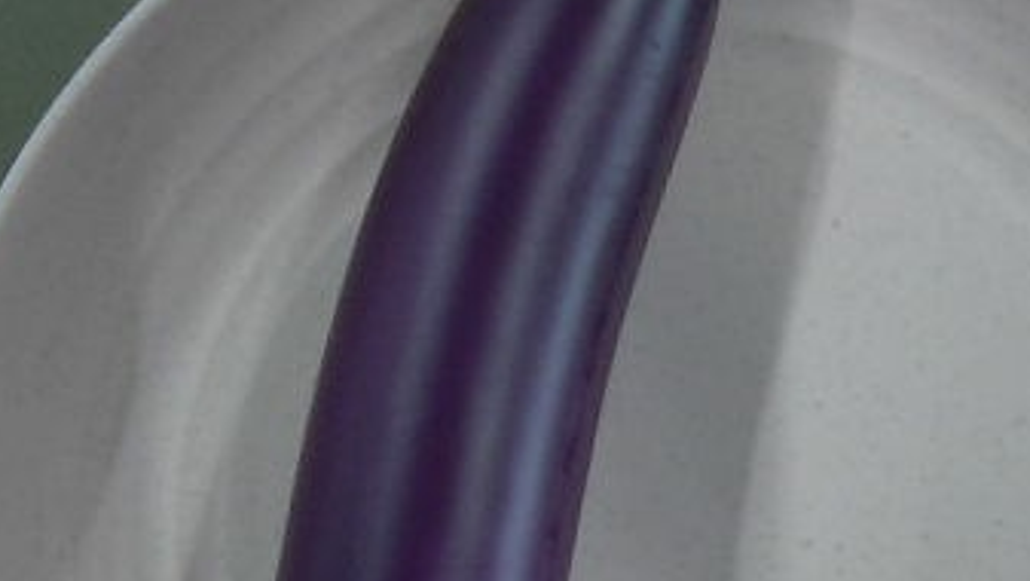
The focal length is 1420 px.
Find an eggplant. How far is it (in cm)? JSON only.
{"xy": [432, 521], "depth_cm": 19.0}
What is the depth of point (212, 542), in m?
0.231
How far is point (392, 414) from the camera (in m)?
0.194
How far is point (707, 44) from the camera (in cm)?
21.8
